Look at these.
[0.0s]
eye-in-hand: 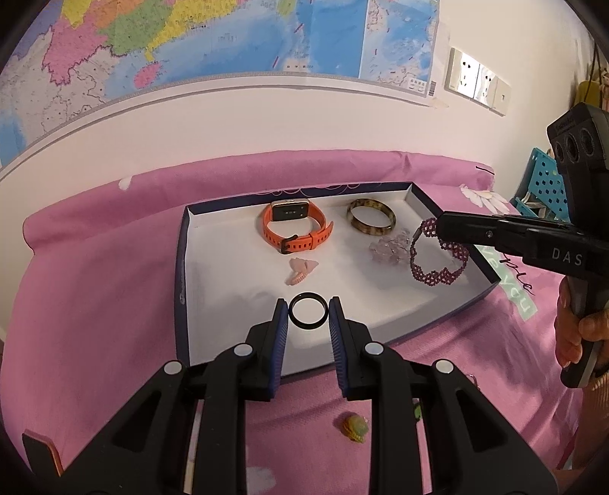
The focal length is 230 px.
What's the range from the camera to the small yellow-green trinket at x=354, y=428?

About 11.3 cm

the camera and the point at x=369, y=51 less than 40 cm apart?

Yes

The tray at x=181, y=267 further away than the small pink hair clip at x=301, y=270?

No

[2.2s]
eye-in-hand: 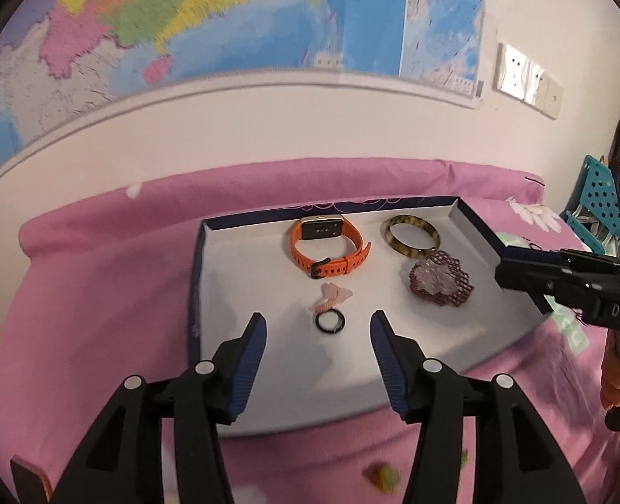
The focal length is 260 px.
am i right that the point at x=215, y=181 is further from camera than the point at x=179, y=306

Yes

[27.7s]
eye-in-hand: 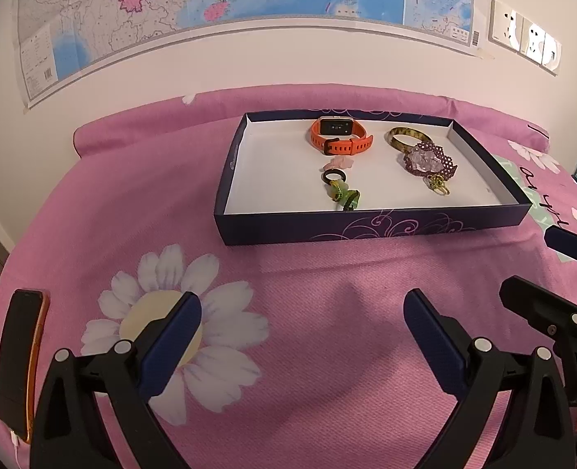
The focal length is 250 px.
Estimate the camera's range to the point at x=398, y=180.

About 23.2 cm

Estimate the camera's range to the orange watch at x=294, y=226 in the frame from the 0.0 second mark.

About 25.3 cm

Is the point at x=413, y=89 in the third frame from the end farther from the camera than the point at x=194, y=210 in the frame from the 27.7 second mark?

Yes

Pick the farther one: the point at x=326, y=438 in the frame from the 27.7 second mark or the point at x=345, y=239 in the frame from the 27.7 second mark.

The point at x=345, y=239 in the frame from the 27.7 second mark

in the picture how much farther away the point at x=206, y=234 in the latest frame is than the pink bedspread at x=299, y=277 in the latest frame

About 2.8 cm

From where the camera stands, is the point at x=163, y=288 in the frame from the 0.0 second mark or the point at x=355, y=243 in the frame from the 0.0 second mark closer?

The point at x=163, y=288 in the frame from the 0.0 second mark

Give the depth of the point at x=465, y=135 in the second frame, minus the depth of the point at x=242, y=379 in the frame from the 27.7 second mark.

19.1 cm

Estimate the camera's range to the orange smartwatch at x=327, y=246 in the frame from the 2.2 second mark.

About 24.4 cm

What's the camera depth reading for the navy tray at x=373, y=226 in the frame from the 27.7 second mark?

About 17.5 cm

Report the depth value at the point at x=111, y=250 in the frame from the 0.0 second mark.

About 19.7 cm

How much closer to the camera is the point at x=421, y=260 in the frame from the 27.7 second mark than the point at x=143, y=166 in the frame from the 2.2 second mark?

8.2 cm

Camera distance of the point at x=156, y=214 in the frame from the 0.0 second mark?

About 23.1 cm

